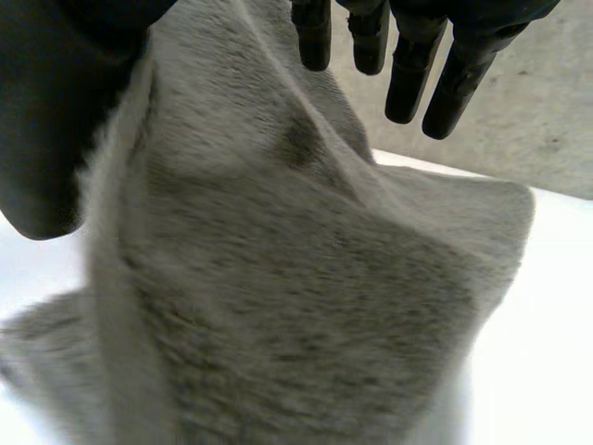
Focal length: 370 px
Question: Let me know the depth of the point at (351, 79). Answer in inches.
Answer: 28.0 in, roughly.

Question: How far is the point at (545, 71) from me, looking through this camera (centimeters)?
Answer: 55.3 cm.

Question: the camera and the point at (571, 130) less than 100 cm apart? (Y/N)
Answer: Y.

